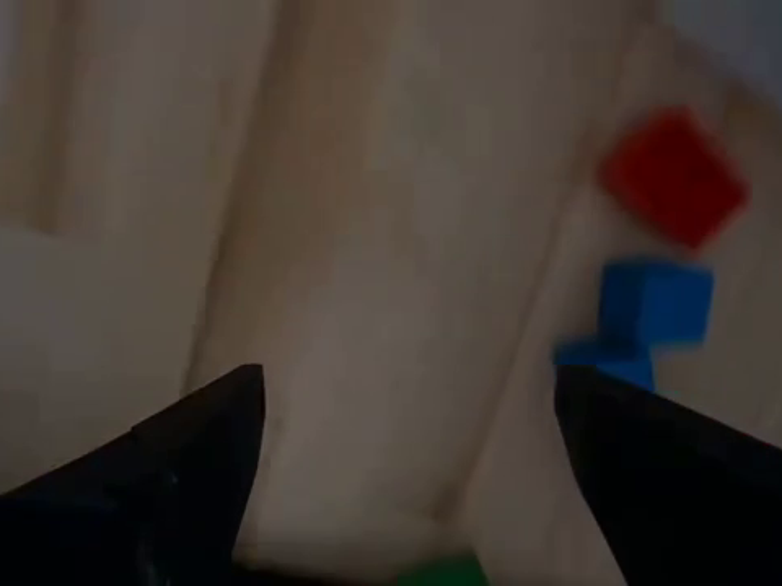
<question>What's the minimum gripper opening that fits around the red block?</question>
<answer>5.2 cm</answer>
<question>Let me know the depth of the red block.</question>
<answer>20.8 cm</answer>
